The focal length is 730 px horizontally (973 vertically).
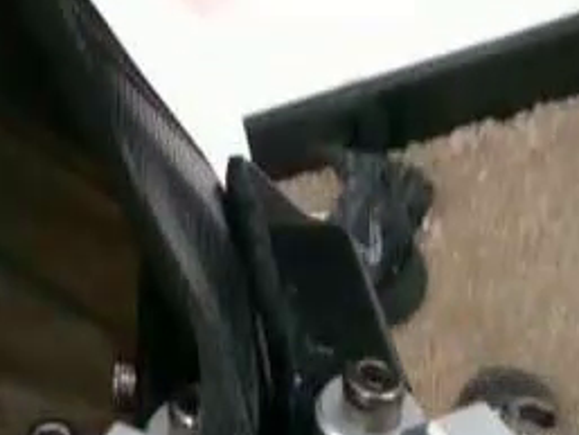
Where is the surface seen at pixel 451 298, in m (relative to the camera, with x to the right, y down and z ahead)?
(0.099, 0.038, 0.491)

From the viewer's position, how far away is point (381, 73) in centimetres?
52.1

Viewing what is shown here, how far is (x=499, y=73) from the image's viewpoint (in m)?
0.518

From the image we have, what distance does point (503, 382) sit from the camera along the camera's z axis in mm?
446

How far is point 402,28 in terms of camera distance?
0.497 metres

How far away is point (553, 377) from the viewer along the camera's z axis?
1.479 feet

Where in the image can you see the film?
(163, 246)

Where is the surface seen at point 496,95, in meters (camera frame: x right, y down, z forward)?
(0.135, -0.062, 0.527)

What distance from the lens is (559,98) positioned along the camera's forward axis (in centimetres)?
52.9

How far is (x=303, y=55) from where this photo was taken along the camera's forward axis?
510mm

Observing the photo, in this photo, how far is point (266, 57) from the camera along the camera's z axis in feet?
1.668
